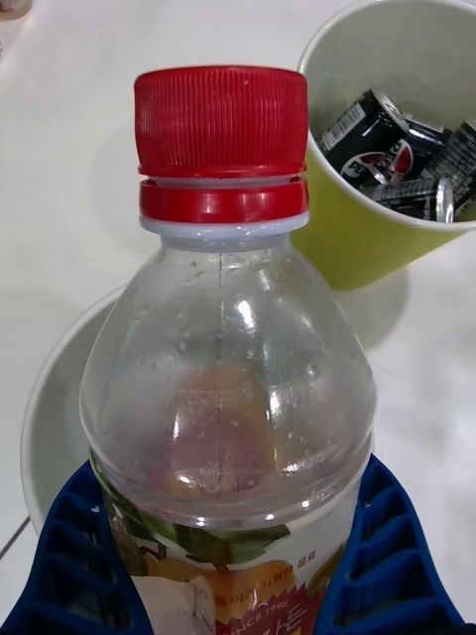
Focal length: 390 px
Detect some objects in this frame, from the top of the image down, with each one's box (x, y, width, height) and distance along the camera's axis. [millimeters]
- yellow-green bucket: [293, 0, 183, 289], 350 mm
- black can: [318, 89, 91, 98], 344 mm
- black can: [384, 113, 67, 69], 378 mm
- black can: [363, 178, 91, 45], 313 mm
- white bowl: [21, 288, 101, 246], 253 mm

